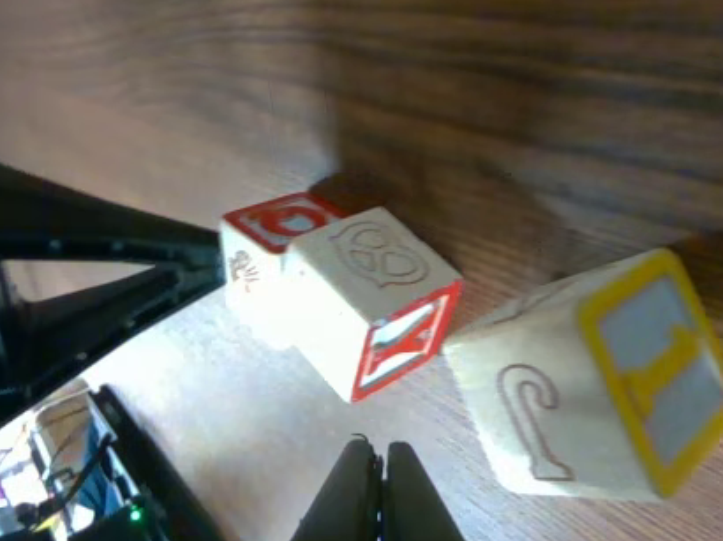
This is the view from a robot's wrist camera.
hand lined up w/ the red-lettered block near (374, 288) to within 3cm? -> Yep.
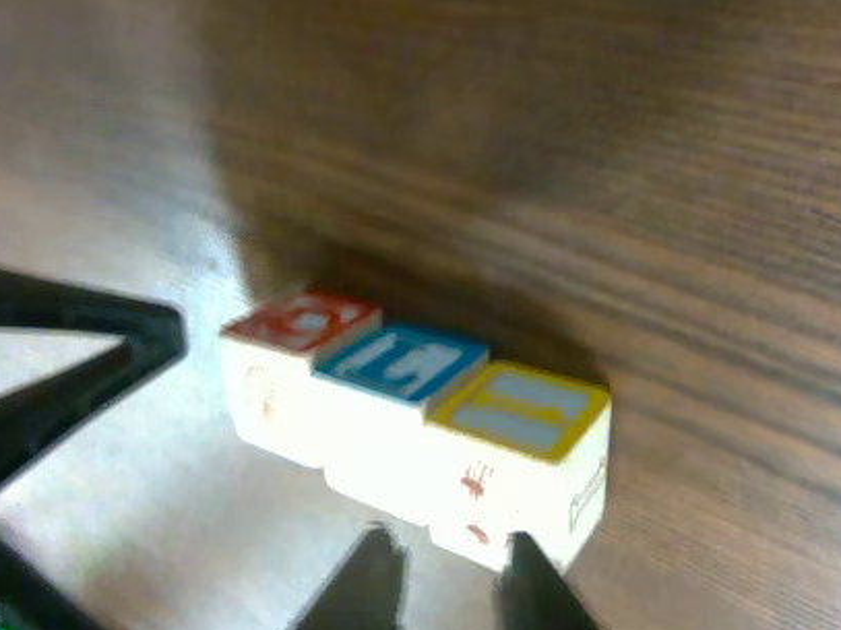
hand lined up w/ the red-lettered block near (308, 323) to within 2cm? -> Nope.
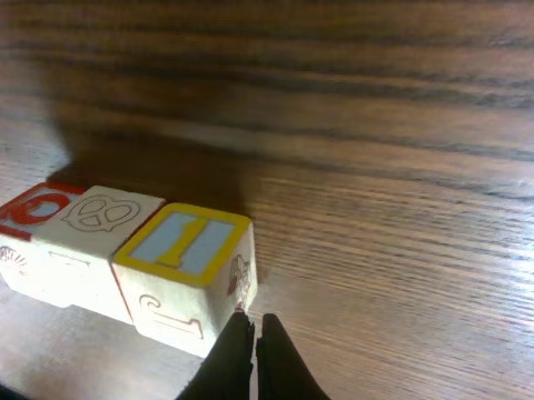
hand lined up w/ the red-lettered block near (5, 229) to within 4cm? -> Nope.
